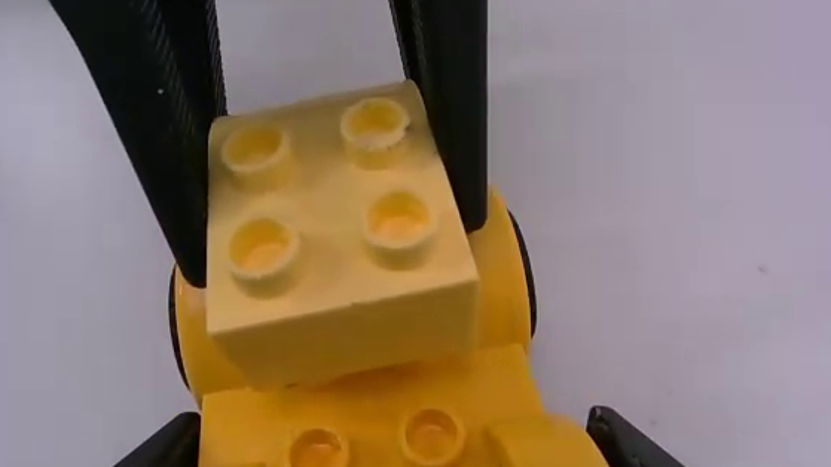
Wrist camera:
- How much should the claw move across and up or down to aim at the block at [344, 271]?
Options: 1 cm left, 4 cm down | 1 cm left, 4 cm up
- 1 cm left, 4 cm up
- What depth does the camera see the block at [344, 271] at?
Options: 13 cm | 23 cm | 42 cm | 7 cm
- 7 cm
